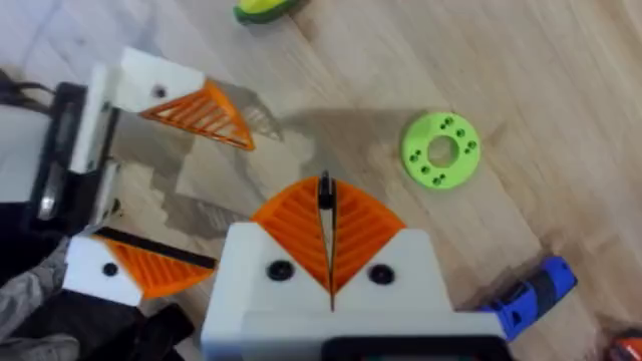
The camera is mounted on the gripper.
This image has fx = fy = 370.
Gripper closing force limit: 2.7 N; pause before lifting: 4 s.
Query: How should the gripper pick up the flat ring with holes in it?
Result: Grip it gently by its outer edges
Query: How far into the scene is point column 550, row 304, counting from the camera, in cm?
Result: 43.6 centimetres
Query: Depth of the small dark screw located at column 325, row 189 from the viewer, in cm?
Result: 18.7 centimetres
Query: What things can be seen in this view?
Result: Orange and white grippers, a green ring, a blue and black object, part of a yellow-green object, part of a red object
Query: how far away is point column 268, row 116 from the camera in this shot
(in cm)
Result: 42.1 centimetres
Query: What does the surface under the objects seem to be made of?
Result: It seems to be made of light wood or a wood-look material.
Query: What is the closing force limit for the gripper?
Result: 2.7 N
